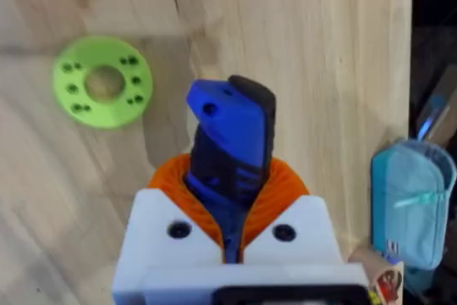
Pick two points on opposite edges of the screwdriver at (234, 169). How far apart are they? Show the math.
Real size ≈ 4.4 cm
Edges: (190, 168), (269, 170)
Size in pixels = √((269 - 190)² + (170 - 168)²) = 79 px
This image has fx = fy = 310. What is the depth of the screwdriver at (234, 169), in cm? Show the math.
Depth = focal length · real size / size in pixels = 310 · 4.4 / 79 = 17.3 cm
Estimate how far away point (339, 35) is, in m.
0.39
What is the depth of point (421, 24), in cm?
151.7
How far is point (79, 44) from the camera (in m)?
0.27
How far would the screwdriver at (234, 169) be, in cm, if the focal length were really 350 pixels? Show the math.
Depth = focal length · real size / size in pixels = 350 · 4.4 / 79 = 19.5 cm
